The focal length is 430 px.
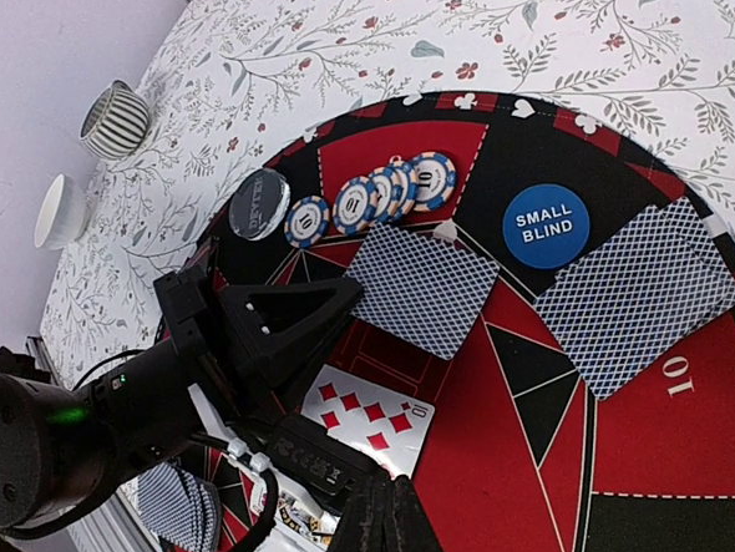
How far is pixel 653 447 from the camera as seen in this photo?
6.25 inches

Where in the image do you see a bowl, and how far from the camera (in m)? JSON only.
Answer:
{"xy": [61, 211], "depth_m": 0.497}

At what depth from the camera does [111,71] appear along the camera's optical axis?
61.3 centimetres

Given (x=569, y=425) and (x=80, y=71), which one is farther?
(x=80, y=71)

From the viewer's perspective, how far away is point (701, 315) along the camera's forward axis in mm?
155

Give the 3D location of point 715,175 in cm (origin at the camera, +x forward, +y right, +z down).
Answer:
(17.1, 18.7, -5.4)

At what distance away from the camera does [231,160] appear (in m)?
0.383

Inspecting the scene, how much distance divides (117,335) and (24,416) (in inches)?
14.21

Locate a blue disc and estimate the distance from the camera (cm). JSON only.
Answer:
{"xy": [546, 226], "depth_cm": 21.2}

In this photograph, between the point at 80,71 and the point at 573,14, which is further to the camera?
the point at 80,71

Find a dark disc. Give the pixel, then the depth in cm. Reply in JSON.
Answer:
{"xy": [260, 204], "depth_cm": 32.5}

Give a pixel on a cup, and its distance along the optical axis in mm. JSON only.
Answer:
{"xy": [113, 118], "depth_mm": 463}

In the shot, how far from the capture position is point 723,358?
0.150 m

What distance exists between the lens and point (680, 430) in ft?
0.504

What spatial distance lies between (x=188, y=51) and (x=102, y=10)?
0.811ft

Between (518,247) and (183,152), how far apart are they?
1.268ft

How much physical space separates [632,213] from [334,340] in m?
0.174

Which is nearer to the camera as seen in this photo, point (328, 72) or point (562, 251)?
point (562, 251)

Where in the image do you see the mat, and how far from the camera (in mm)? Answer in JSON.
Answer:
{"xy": [674, 464], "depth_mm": 151}

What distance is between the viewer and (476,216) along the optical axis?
0.780 ft

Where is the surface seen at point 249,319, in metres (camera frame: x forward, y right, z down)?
(0.208, -0.059, 0.022)

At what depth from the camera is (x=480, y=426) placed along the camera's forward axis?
20.7 centimetres
